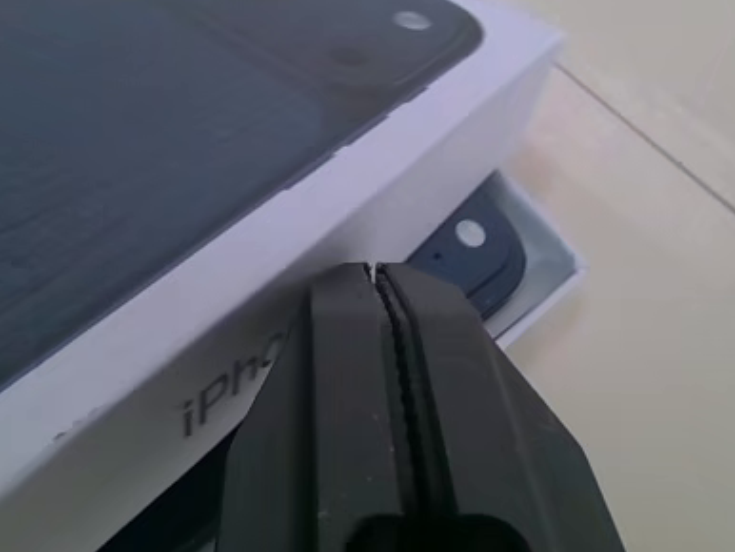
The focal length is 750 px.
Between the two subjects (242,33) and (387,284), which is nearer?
(387,284)

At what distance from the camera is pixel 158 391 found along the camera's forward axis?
81 millimetres

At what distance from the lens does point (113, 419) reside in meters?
0.076

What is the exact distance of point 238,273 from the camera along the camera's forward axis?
88 mm

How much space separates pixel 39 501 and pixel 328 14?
3.81 inches

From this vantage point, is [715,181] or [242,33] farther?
[715,181]

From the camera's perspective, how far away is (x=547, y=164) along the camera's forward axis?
0.199 metres

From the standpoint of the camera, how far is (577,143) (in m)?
0.208

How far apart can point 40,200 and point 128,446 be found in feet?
0.105

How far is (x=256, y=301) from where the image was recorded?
0.088 metres

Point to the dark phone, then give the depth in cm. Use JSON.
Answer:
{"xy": [467, 259], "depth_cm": 14.6}

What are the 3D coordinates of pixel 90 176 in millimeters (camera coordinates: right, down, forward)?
(-36, -13, 93)

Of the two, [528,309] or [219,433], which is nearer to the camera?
[219,433]

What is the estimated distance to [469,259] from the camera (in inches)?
5.75

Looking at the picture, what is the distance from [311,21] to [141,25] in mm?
30

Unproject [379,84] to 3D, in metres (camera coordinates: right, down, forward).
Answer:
(0.002, -0.031, 0.121)

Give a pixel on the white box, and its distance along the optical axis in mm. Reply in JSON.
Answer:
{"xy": [558, 282], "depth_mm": 164}

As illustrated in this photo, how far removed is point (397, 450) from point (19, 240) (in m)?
0.051

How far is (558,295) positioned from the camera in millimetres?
161
